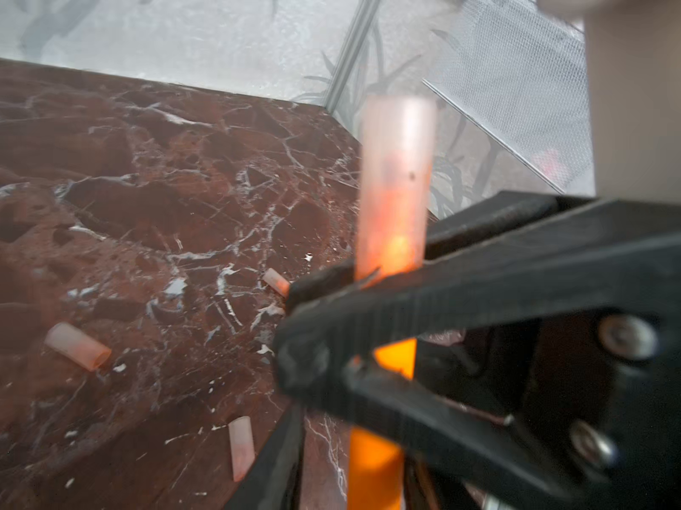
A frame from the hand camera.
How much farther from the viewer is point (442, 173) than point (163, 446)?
Estimated 51.2 cm.
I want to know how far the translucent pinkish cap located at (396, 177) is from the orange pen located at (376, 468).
It comes to 6.8 cm.
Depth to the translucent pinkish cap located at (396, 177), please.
Looks like 5.8 cm.
